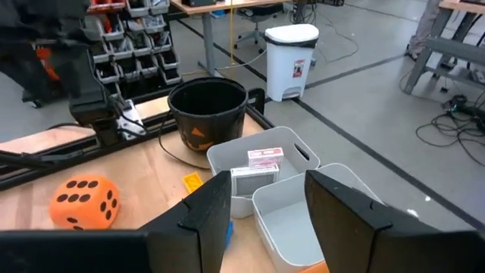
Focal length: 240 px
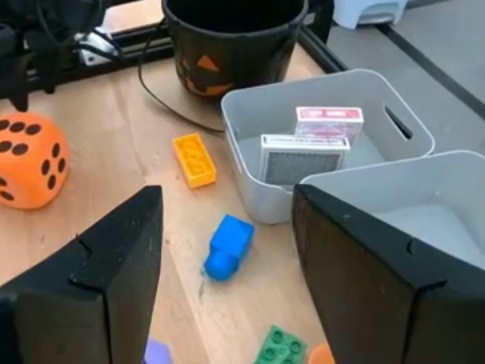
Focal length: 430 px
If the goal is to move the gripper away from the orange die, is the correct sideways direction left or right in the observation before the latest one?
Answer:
right
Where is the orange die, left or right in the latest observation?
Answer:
left
